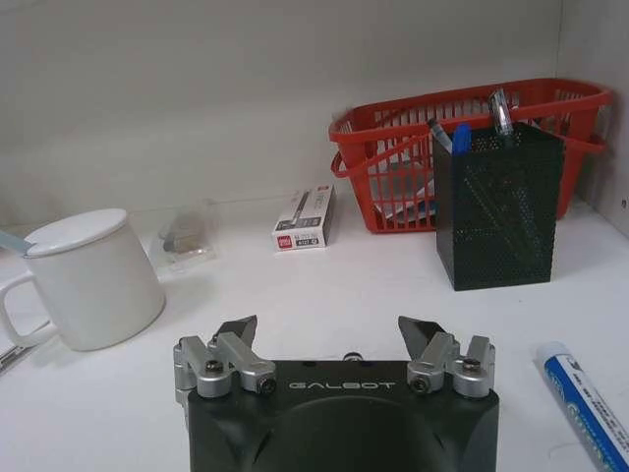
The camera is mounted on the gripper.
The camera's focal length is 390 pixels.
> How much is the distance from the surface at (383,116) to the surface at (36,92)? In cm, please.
approx. 54.7 cm
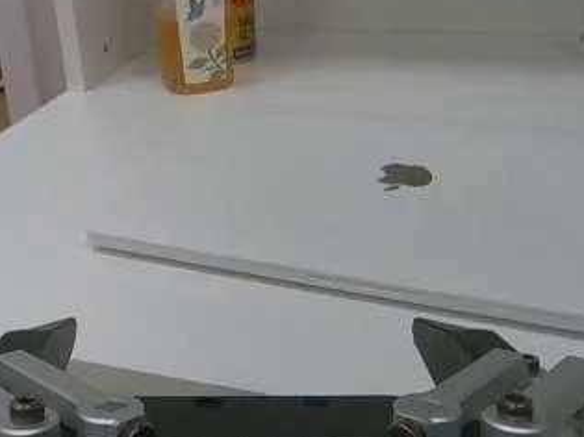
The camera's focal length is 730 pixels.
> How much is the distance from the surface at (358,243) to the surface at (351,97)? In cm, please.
approx. 26.2 cm
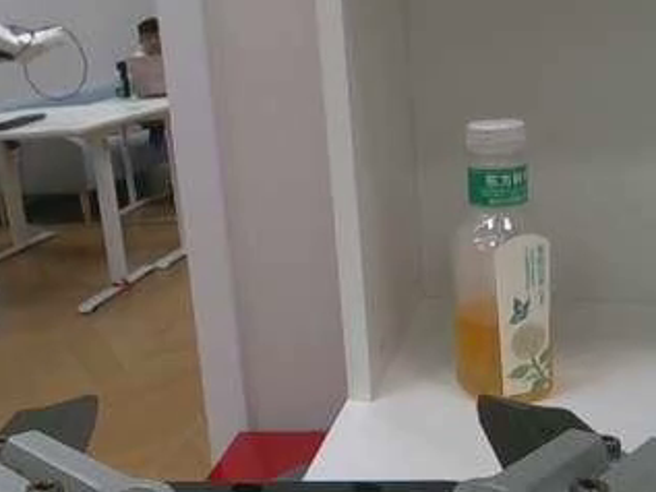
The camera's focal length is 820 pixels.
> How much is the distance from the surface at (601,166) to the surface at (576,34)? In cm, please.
approx. 12.2 cm
